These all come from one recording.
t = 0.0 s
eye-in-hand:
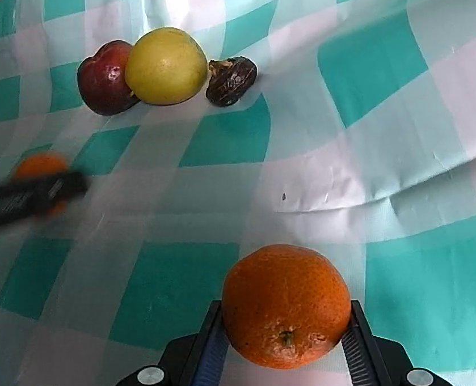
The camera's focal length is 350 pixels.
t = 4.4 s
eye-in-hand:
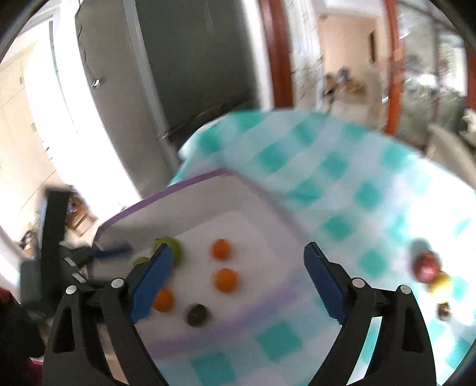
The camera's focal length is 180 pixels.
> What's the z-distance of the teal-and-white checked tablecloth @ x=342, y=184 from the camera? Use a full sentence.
The distance from the camera to the teal-and-white checked tablecloth @ x=342, y=184 comes out to 39cm.
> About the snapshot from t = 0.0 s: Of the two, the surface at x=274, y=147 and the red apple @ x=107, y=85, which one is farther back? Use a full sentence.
Comparing the red apple @ x=107, y=85 and the surface at x=274, y=147, the more distant object is the red apple @ x=107, y=85.
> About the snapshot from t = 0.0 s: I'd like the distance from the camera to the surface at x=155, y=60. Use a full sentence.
The image puts the surface at x=155, y=60 at a depth of 24cm.
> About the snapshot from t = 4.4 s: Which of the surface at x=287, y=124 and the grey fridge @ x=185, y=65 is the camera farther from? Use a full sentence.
Between the surface at x=287, y=124 and the grey fridge @ x=185, y=65, the more distant from the lens is the grey fridge @ x=185, y=65.
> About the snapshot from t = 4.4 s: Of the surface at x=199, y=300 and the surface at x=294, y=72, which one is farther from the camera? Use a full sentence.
For the surface at x=294, y=72 versus the surface at x=199, y=300, the deeper object is the surface at x=294, y=72.
